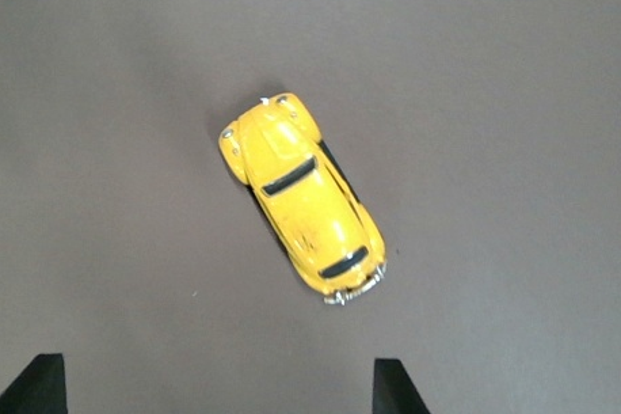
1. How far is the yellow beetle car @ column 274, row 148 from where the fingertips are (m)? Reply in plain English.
Measured at the fingertips, my distance to the yellow beetle car is 0.109 meters.
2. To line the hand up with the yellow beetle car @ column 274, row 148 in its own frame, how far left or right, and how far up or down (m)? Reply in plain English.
The alignment correction needed for the yellow beetle car @ column 274, row 148 in gripper coordinates is 0.019 meters right and 0.063 meters up.
